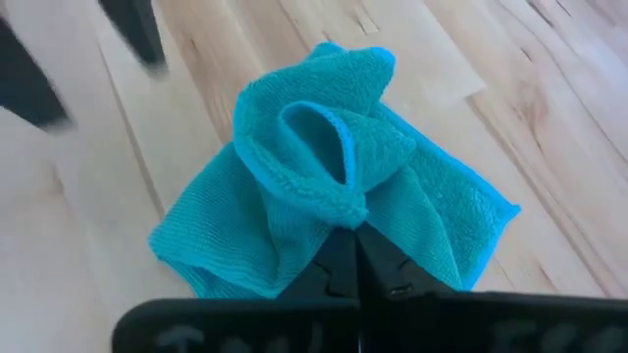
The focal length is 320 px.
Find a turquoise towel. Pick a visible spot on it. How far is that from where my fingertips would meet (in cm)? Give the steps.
Where the fingertips would meet: at (346, 232), depth ≈ 10.9 cm
Turquoise towel: at (326, 166), depth ≈ 13.5 cm
Ahead = object depth − fingertip depth = 13.5 − 10.9 = 2.6 cm
Right of the fingertips ≈ -0.6 cm
Down from the fingertips ≈ -2.4 cm
Straight-line distance = √(ahead² + right² + down²) = √(2.6² + (-0.6)² + (-2.4)²) = 3.6 cm
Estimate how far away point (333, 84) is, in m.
0.16
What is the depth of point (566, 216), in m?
0.19
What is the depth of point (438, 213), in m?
0.17
